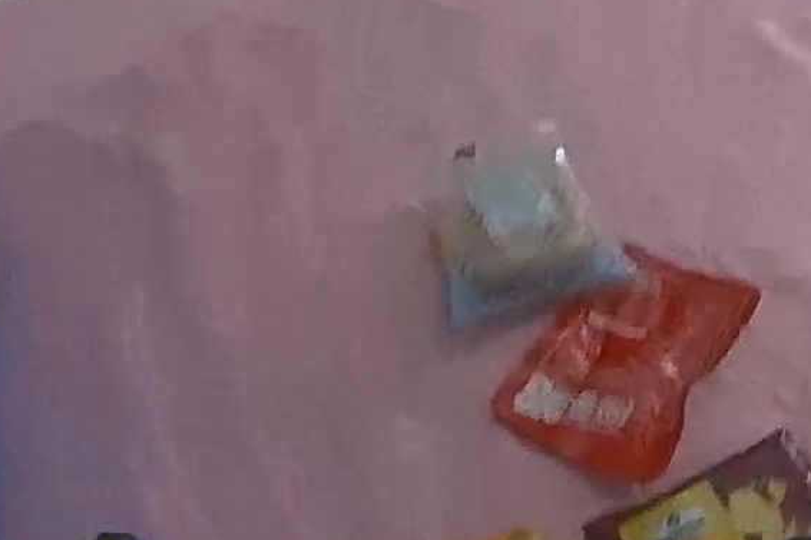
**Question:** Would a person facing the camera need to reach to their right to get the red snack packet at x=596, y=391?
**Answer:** no

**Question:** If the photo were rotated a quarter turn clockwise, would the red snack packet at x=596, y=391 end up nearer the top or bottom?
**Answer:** bottom

